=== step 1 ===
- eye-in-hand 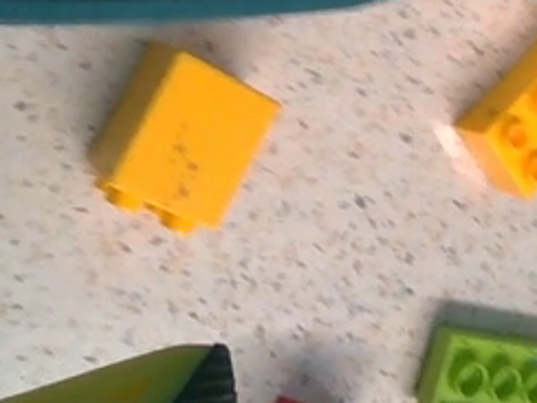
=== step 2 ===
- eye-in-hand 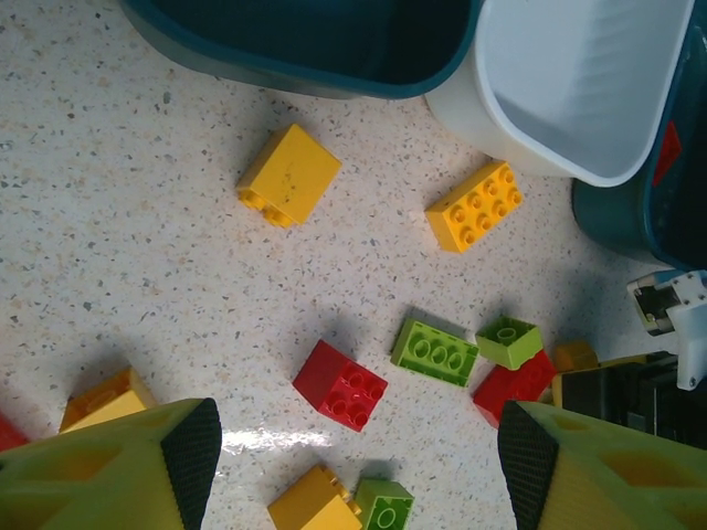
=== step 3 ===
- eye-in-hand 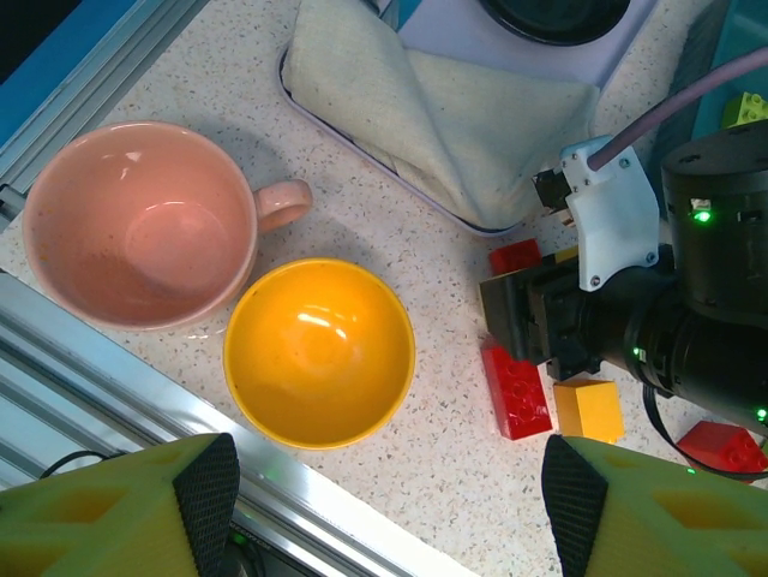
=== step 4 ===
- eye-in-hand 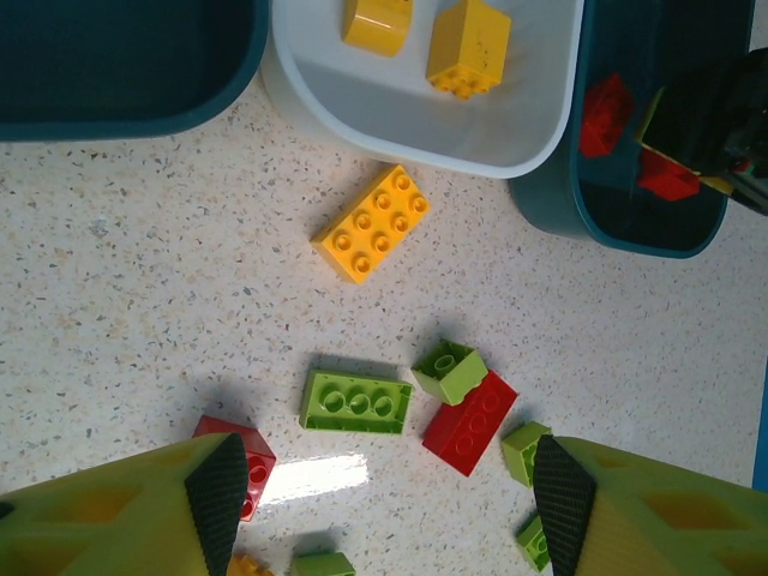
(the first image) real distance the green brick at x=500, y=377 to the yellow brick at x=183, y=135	16.2 cm
